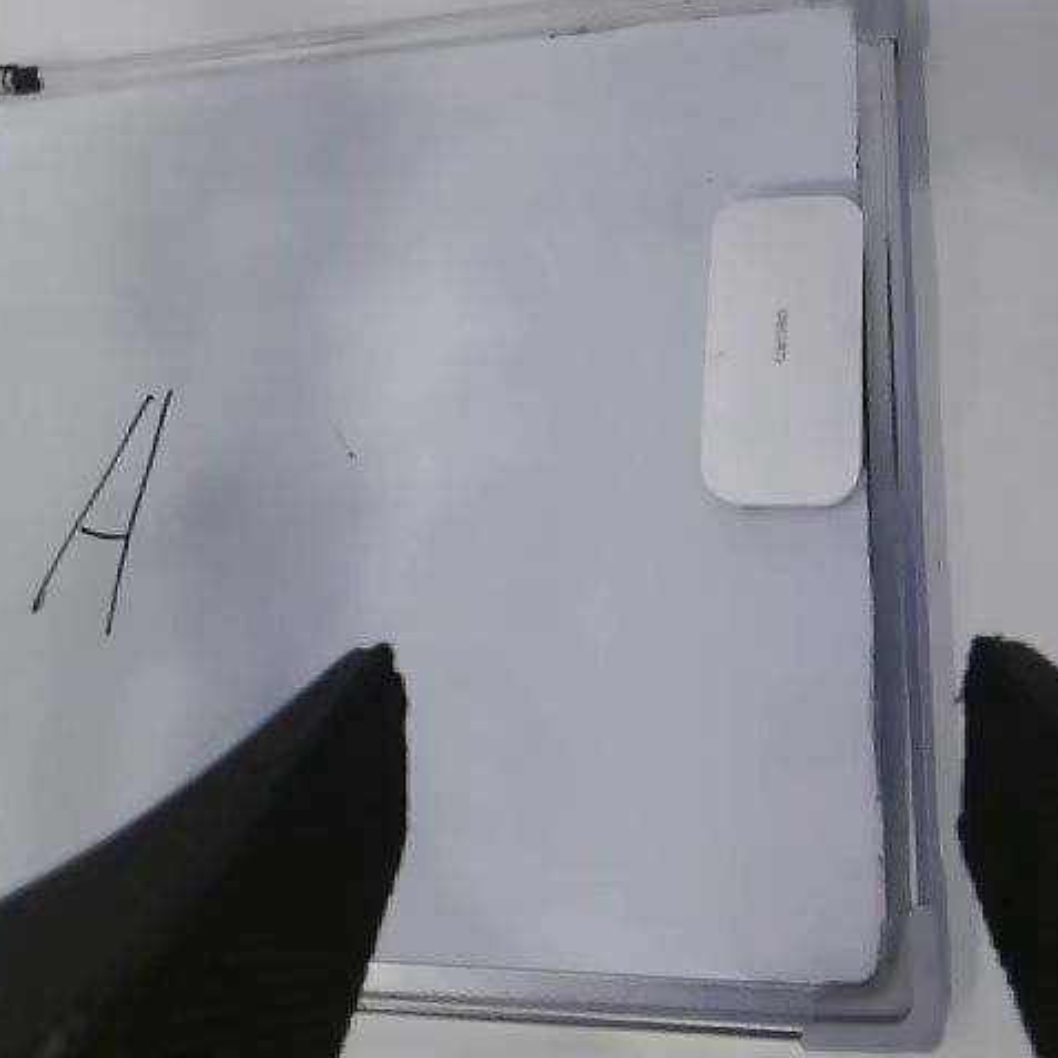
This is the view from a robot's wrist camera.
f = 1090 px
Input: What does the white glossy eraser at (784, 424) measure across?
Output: 0.061 m.
